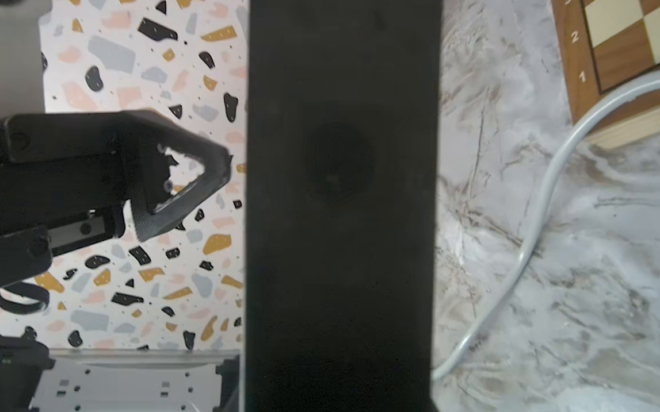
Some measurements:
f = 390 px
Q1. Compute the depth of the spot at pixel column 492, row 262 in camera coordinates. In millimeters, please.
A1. 301

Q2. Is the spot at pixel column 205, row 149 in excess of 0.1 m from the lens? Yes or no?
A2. Yes.

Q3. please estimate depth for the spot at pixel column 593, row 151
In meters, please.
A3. 0.233

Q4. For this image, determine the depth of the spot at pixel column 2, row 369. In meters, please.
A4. 0.419

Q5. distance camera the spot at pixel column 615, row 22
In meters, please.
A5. 0.195

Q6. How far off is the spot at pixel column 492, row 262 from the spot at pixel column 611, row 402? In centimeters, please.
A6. 10.6

